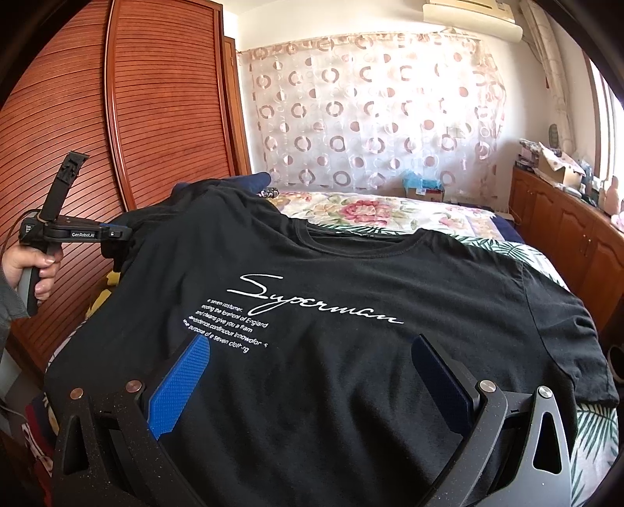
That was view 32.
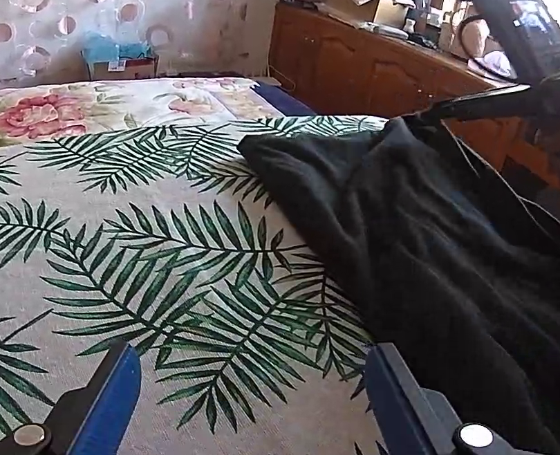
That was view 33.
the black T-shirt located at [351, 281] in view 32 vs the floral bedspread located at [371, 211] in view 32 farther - the floral bedspread
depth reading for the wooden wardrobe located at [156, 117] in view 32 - 0.72 m
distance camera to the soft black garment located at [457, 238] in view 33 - 0.28 m
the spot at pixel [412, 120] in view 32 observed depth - 1.56 m
